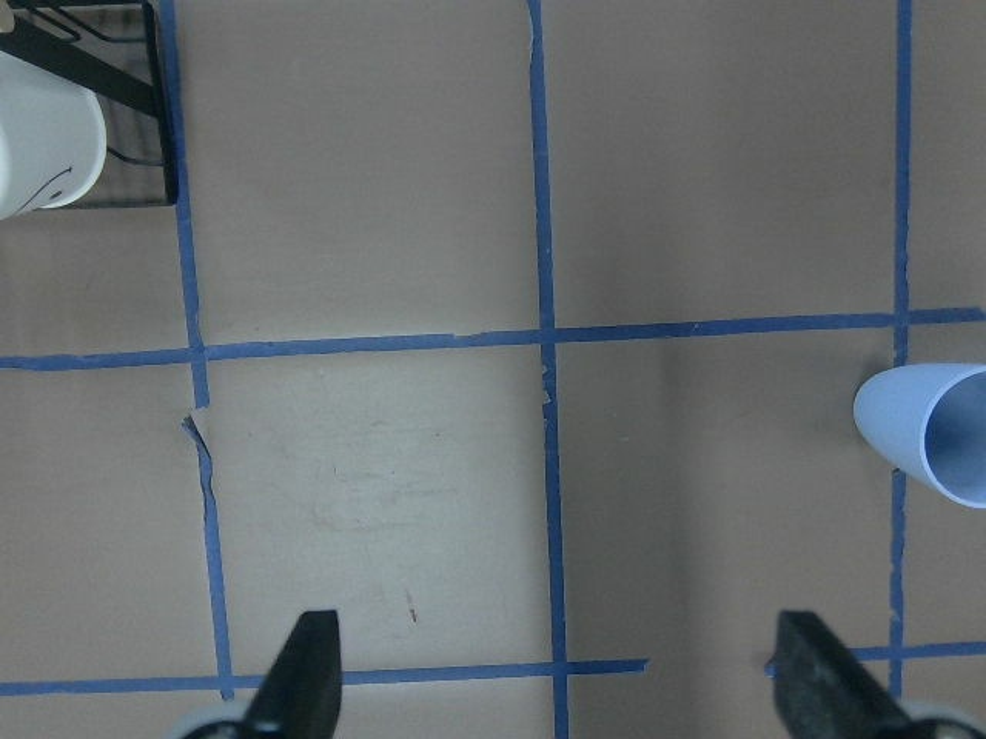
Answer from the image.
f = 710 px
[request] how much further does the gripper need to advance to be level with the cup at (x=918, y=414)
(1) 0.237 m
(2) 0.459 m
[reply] (1) 0.237 m
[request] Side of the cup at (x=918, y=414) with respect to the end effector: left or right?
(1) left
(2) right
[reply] (2) right
